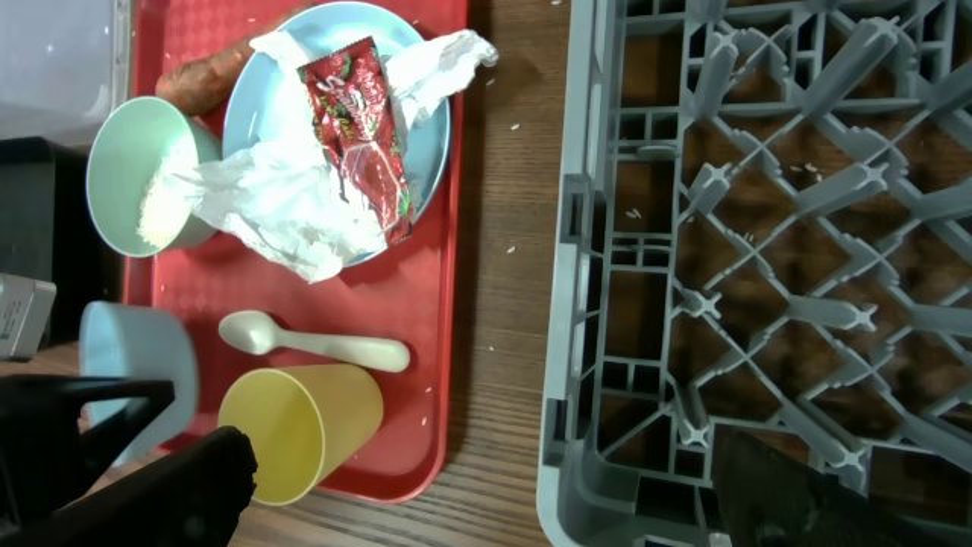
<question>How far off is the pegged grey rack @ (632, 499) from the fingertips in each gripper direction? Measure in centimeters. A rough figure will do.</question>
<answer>8 cm right, 14 cm down, 11 cm forward</answer>
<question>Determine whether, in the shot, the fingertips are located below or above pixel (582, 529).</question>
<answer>above</answer>
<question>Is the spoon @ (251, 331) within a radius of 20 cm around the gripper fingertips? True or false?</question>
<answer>false</answer>
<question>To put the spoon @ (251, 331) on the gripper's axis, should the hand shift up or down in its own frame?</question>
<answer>down</answer>
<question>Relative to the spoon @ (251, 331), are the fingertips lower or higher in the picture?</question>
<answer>lower</answer>
